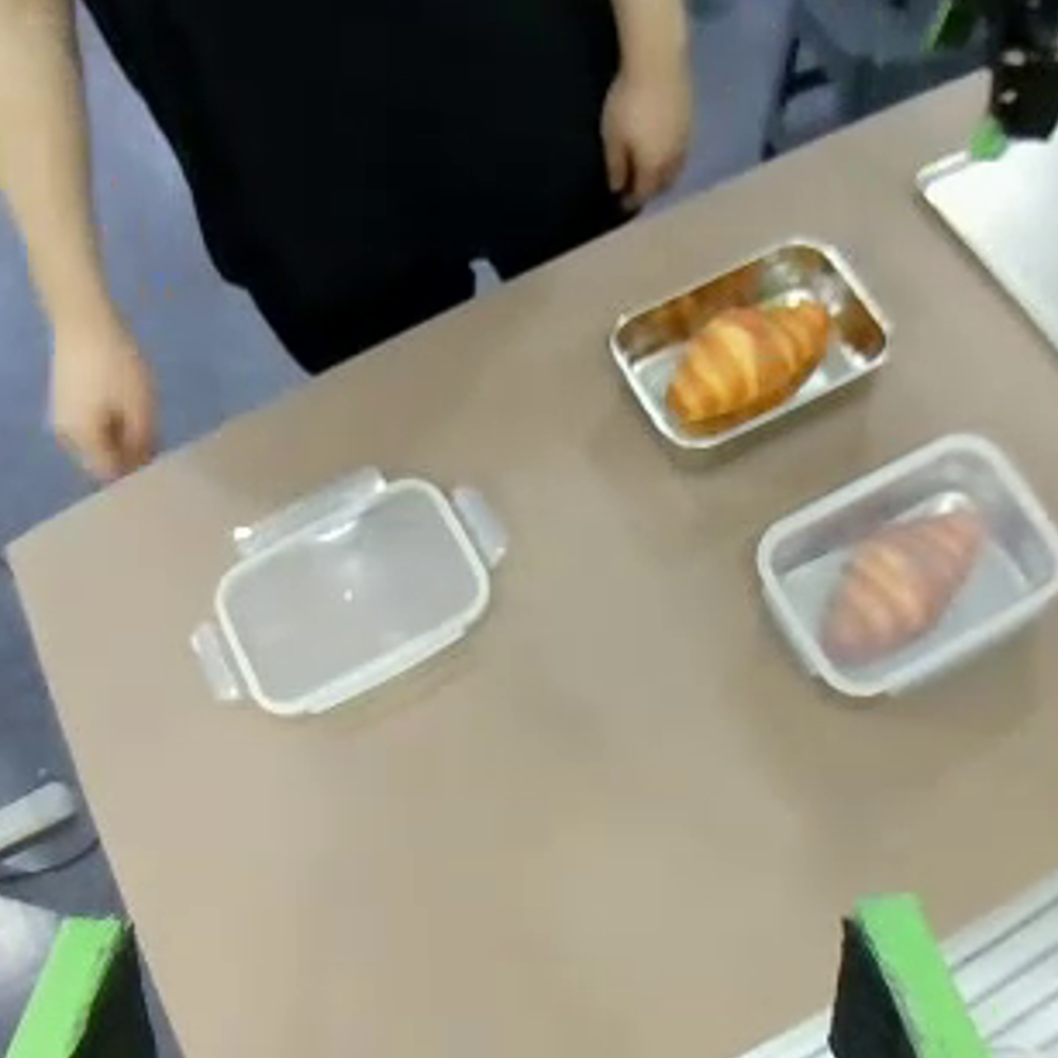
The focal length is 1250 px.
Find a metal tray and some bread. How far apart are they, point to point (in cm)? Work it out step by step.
Metal tray: pixel (790, 273), depth ~ 91.8 cm
Bread: pixel (753, 353), depth ~ 87.1 cm
Difference across the image ~ 8.4 cm
Depth difference = 91.8 - 87.1 = 4.7 cm
Straight-line distance = sqrt(difference across the image**2 + depth difference**2) = sqrt(8.4**2 + 4.7**2) = 9.6 cm
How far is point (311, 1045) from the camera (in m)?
0.775
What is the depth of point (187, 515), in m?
0.946
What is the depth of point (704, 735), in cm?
81.9
